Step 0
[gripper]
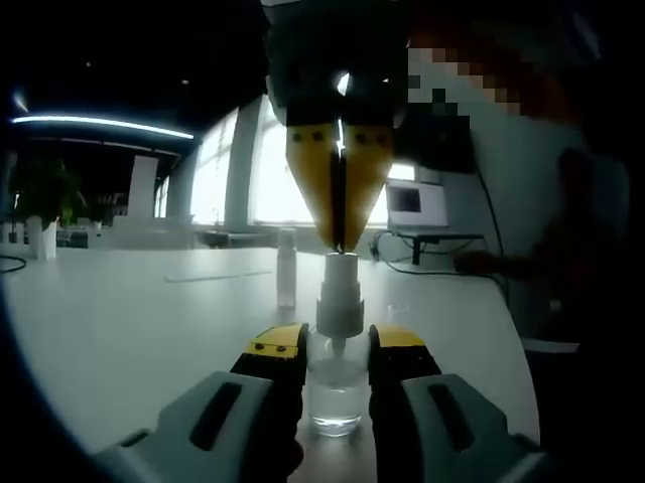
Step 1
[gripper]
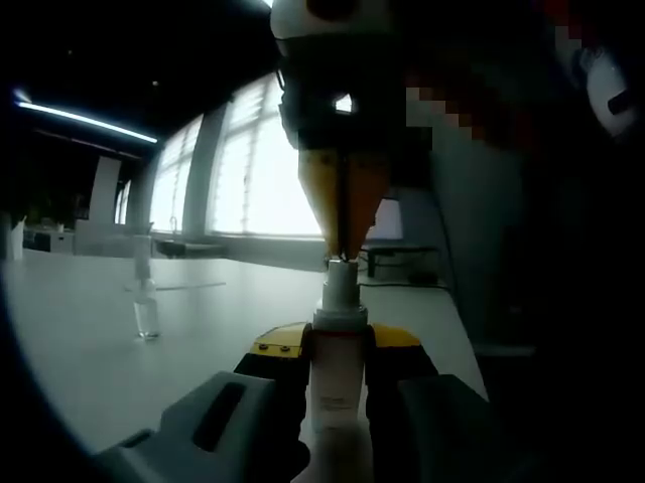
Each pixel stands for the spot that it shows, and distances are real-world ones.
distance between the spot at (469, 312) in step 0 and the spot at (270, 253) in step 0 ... 0.89 m
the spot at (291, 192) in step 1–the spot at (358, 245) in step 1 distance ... 1.61 m
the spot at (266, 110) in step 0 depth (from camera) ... 2.27 m
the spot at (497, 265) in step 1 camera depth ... 0.85 m
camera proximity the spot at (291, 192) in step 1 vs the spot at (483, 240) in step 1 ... the spot at (483, 240) in step 1
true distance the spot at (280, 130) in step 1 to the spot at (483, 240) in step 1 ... 1.80 m
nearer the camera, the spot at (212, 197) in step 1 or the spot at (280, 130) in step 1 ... the spot at (280, 130) in step 1
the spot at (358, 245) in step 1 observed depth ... 0.11 m
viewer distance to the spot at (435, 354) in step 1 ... 0.19 m
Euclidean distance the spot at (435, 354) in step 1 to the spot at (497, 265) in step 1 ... 1.00 m
